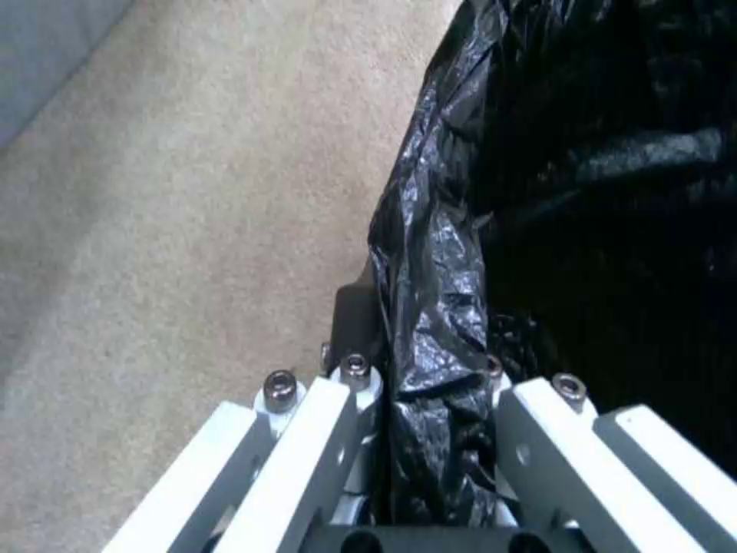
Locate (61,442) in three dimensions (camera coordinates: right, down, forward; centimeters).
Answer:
(-24.1, 9.5, 28.8)

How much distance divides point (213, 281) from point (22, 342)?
15.2 centimetres

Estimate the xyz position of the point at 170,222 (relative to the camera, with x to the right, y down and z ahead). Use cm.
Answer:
(-19.1, -4.2, 35.7)

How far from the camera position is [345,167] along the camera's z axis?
0.413 metres

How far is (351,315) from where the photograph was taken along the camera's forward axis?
11.3 cm

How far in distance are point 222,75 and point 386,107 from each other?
0.623 ft

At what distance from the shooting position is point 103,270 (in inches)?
13.11

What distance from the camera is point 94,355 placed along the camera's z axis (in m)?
0.311

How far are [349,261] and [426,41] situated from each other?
0.268 m

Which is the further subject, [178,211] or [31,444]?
[178,211]

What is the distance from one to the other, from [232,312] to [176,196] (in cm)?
10.7

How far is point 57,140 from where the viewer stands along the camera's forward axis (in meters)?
0.363

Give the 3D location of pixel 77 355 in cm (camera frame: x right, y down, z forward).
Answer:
(-24.4, 4.7, 30.9)

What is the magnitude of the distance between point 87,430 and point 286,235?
0.671ft

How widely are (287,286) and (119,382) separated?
0.151m

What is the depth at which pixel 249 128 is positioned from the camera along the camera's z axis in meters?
0.405

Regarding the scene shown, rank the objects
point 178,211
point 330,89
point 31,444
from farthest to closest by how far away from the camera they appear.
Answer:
point 330,89 > point 178,211 > point 31,444

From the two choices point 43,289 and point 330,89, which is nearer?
point 43,289

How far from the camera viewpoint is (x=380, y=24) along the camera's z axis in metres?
0.489

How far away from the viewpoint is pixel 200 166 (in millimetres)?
381

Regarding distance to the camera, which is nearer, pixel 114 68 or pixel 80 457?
pixel 80 457

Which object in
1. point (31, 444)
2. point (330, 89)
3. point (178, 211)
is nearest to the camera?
point (31, 444)

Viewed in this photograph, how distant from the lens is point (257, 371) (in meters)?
0.334
